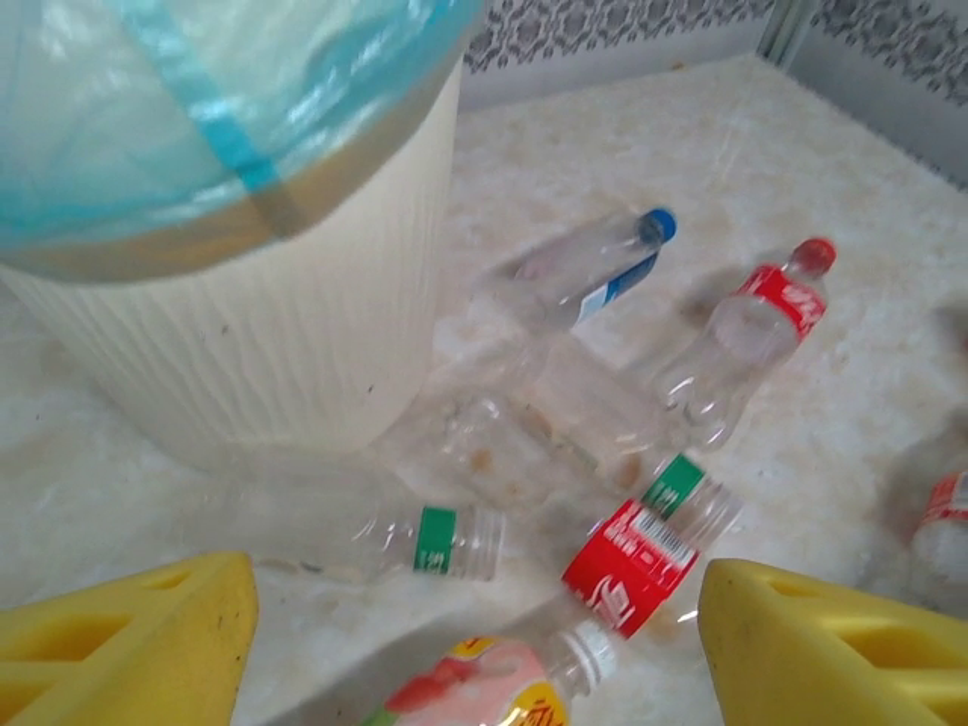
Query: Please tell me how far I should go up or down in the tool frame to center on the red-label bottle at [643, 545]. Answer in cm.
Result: Move 14.3 cm down.
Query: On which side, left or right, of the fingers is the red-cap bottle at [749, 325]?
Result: Right!
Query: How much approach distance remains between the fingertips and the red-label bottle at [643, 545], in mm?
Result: Close to 165 mm.
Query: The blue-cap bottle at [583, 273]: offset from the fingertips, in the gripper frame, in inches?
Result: The gripper should go 3.3 in to the right, 2.7 in down and 15.6 in forward.
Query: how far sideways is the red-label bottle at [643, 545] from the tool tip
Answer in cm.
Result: My estimate is 8.5 cm to the right.
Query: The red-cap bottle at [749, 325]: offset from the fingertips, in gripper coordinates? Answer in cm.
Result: Using the gripper's own axes, the move from the fingertips to the red-cap bottle at [749, 325] is 18.8 cm to the right, 8.2 cm down and 31.4 cm forward.
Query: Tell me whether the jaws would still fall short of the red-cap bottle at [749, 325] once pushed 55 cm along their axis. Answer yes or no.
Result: No
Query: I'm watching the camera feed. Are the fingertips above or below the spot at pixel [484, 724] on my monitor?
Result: In the 2D image, the fingertips are above the spot at pixel [484, 724].
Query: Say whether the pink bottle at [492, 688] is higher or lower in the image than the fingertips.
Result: In the image, the pink bottle at [492, 688] appears lower than the fingertips.
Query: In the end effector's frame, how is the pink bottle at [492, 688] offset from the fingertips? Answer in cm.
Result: The fingertips will meet the pink bottle at [492, 688] after a gripper-frame move of 0.6 cm to the right, 16.7 cm down and 10.1 cm forward.
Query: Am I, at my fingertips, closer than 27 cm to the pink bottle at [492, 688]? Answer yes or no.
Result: Yes
